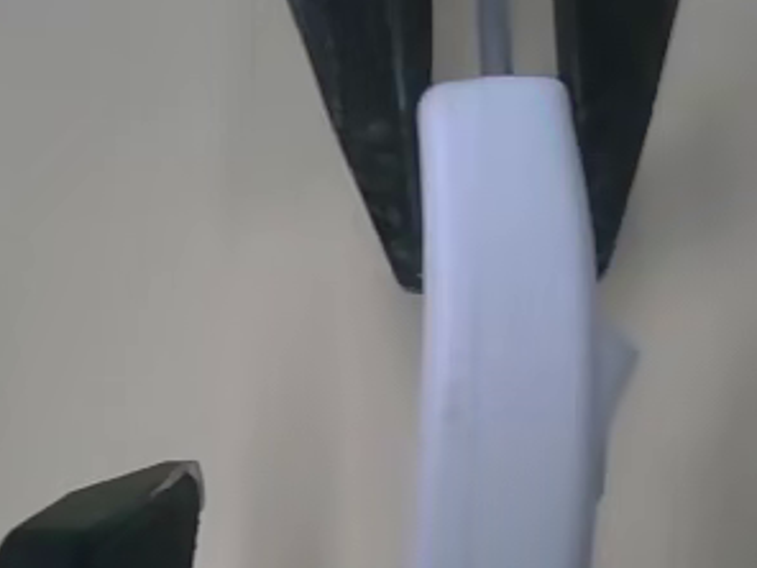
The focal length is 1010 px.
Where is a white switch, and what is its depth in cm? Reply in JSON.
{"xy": [494, 449], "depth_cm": 8.2}
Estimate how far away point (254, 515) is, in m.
0.166
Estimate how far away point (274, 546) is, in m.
0.162
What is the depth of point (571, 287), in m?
0.085
